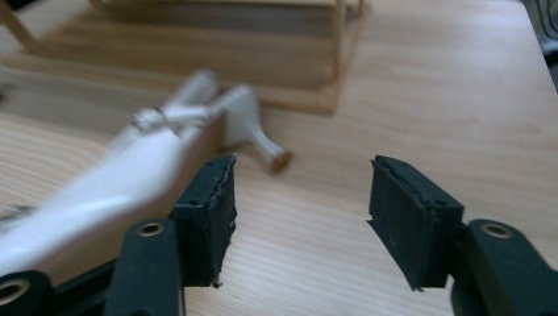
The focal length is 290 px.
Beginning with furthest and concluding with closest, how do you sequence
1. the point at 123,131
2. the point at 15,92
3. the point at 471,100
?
the point at 15,92, the point at 123,131, the point at 471,100

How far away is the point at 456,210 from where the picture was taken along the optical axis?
0.068 m

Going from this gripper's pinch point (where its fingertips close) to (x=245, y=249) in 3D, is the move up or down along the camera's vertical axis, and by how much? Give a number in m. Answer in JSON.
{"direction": "down", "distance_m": 0.054}

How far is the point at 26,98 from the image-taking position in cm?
34.8

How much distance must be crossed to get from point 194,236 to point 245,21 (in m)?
0.406

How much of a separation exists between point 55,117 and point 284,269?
0.308 metres

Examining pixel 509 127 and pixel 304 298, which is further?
pixel 509 127

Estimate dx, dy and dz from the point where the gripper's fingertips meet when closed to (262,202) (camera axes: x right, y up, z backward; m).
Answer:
(-0.021, -0.026, -0.100)

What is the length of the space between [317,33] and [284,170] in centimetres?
21.9

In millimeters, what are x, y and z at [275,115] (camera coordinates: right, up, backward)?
(-3, 41, -274)

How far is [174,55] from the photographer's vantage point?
0.369 meters

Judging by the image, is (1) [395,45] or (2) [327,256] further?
(1) [395,45]

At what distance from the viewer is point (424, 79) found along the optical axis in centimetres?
28.5

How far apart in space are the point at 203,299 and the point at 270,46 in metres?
0.291

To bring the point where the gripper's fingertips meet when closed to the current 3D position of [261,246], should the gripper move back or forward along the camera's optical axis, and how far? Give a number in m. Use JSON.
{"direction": "forward", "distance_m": 0.077}

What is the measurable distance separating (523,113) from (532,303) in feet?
0.869

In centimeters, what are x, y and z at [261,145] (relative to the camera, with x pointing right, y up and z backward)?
(-1.4, 1.0, -24.0)

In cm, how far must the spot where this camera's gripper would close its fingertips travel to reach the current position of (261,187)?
11.3

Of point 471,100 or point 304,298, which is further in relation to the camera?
point 471,100

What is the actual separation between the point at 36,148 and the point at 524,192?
42.2 cm

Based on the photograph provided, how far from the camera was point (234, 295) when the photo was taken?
171mm

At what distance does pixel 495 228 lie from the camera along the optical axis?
6.5 cm

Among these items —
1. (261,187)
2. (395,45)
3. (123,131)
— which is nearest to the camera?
(261,187)

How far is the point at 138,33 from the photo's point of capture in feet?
1.406

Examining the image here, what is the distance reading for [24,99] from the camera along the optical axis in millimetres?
347

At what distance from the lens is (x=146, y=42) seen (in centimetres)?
40.5

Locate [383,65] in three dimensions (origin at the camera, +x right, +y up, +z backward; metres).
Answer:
(0.113, 0.100, -0.307)
